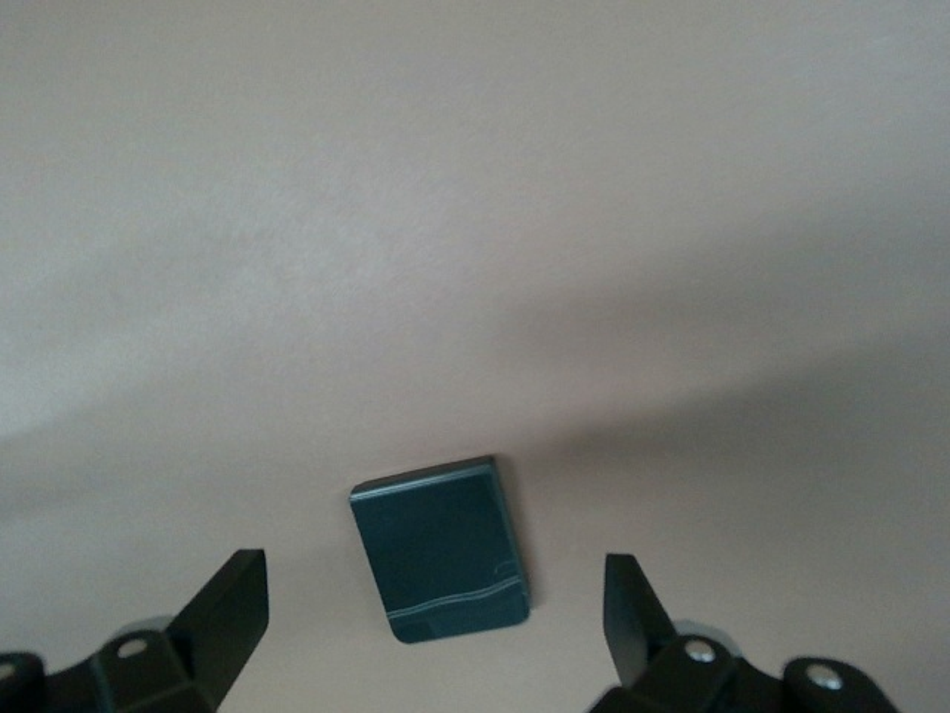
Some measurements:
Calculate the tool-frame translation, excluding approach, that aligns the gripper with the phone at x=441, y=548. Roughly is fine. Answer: It's 1 cm to the left and 4 cm down.
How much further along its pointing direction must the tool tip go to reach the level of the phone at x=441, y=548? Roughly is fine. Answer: It's 10 cm.
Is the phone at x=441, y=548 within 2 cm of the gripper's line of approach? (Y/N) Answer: N
